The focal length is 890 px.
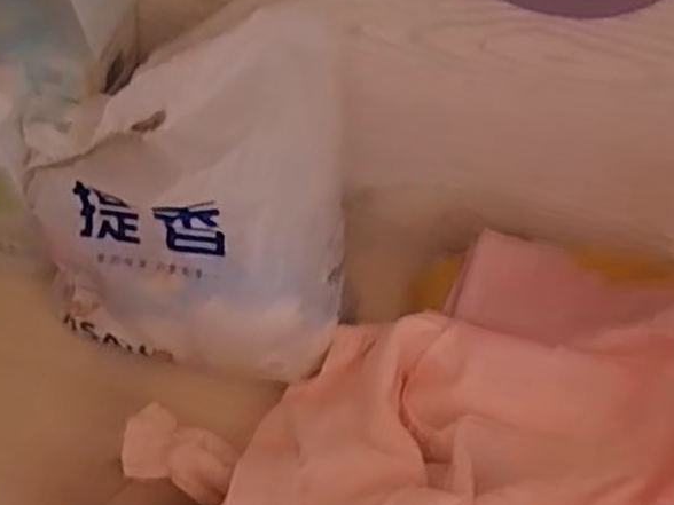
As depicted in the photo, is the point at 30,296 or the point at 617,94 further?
the point at 30,296

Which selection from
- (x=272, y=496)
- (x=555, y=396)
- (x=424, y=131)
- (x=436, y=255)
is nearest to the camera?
(x=272, y=496)

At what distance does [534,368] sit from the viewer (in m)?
0.64

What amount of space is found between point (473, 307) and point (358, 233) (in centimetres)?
15.1

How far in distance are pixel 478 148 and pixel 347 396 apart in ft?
0.70

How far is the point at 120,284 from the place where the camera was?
25.89 inches

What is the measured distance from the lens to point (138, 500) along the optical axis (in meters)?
0.56

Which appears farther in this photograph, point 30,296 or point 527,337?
point 30,296

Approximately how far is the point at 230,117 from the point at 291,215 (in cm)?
8.1

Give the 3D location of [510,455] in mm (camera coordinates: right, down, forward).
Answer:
(113, 134, 601)

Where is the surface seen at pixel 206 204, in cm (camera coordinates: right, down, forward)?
(-8.8, -3.3, 59.8)

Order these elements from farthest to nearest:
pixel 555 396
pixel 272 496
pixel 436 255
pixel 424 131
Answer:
pixel 436 255, pixel 424 131, pixel 555 396, pixel 272 496

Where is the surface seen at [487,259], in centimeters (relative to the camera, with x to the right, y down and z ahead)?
(11.0, 0.5, 68.0)

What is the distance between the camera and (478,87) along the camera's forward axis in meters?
0.67

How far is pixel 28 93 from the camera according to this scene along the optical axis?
25.88 inches

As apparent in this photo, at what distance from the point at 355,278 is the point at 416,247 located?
60mm

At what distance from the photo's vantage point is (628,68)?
615 millimetres

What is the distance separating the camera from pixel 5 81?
607mm

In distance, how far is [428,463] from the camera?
2.067ft

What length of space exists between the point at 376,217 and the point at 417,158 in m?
0.07

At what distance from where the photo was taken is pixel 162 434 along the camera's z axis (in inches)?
23.32

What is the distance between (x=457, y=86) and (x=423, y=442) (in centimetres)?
25.8

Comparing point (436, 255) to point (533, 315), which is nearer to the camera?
point (533, 315)
